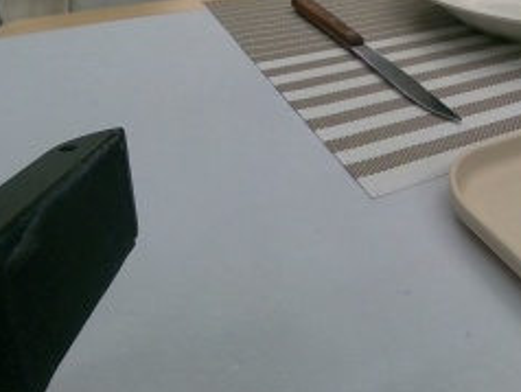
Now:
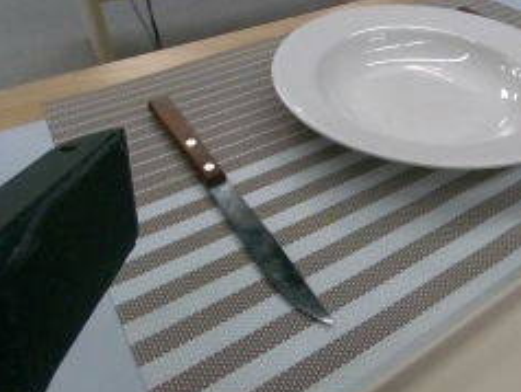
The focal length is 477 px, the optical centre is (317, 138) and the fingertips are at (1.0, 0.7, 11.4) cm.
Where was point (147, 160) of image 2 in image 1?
[294, 33]
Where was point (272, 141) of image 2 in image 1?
[399, 28]
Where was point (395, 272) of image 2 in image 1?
[510, 102]
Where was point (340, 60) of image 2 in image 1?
out of view
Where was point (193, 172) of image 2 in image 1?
[335, 40]
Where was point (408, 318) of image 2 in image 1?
out of view
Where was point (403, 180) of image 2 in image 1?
[514, 56]
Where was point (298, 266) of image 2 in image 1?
[431, 92]
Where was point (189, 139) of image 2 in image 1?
[331, 18]
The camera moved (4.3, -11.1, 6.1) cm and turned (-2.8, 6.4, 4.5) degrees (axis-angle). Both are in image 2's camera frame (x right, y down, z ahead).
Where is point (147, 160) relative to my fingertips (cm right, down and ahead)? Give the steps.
Same point in image 1: (294, 33)
Lens distortion: small
Without the rotation = (294, 33) rotated by (2.8, -6.4, -4.5) degrees = (230, 11)
Disparity in y = 11 - 160 = -149 px
Pixels from centre = 11 - 138 = -127 px
Depth = (focal length * move down - pixels from centre * move ahead) / disparity = (477 * (-11.1) - (-127) * 6.1) / (-149) = (-5294.7 - (-774.7)) / (-149) = -4520 / (-149) = 30.3 cm
Right of the camera = (x - centre x) * depth / focal length = (147 - 317) * 30.3 / 477 = -10.8 cm
Down from the camera = (y - centre y) * depth / focal length = (160 - 138) * 30.3 / 477 = 1.4 cm
From the fingertips = (right, down, depth) - fingertips = (-10.8, 1.4, 30.3) - (1.0, 0.7, 11.4) = (-11.8, 0.7, 18.9) cm
Would closing now pinch that exact spot? no
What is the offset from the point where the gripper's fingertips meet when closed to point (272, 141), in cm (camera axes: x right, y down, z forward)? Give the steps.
Same point in image 1: (399, 28)
Lens distortion: small
Without the rotation = (399, 28) rotated by (2.8, -6.4, -4.5) degrees = (336, 1)
Disparity in y = 1 - 141 = -140 px
Pixels from centre = 1 - 138 = -137 px
Depth = (focal length * move down - pixels from centre * move ahead) / disparity = (477 * (-11.1) - (-137) * 6.1) / (-140) = (-5294.7 - (-835.7)) / (-140) = -4459 / (-140) = 31.9 cm
Right of the camera = (x - centre x) * depth / focal length = (272 - 317) * 31.9 / 477 = -3.0 cm
Down from the camera = (y - centre y) * depth / focal length = (141 - 138) * 31.9 / 477 = 0.2 cm
From the fingertips = (right, down, depth) - fingertips = (-3.0, 0.2, 31.9) - (1.0, 0.7, 11.4) = (-4.0, -0.5, 20.5) cm
Would closing now pinch that exact spot? no
